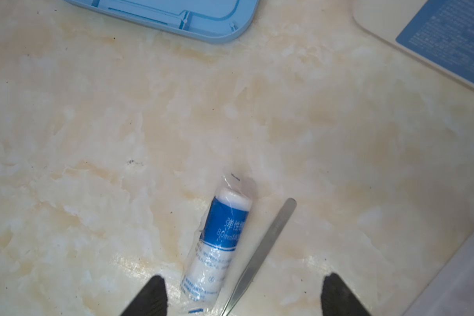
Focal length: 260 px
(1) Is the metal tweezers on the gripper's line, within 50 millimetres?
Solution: no
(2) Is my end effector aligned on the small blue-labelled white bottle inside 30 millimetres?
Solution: no
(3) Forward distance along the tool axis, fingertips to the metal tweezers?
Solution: 100 millimetres
